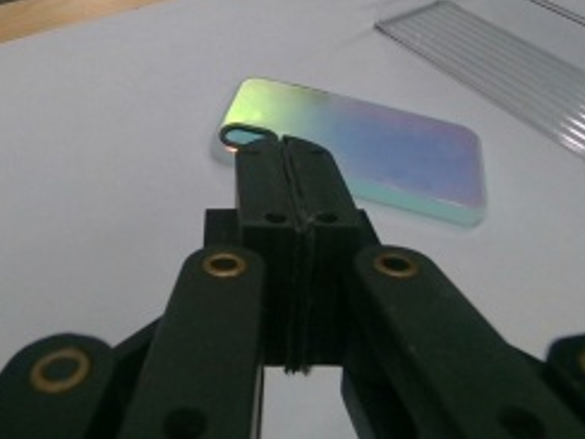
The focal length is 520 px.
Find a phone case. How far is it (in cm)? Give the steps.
Location: (406, 157)
Opposite edges: (229, 112), (483, 181)
Span in pixels = √((483 − 229)² + (181 − 112)²) = 263 px
Real span ≈ 14.4 cm
Distance from the camera = focal length × real span / span in pixels = 520 × 14.4 / 263 = 28.5 cm
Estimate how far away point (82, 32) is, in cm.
37.8
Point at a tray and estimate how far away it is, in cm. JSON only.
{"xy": [579, 41], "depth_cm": 40.1}
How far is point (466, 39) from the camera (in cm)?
39.9
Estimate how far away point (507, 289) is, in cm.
23.5
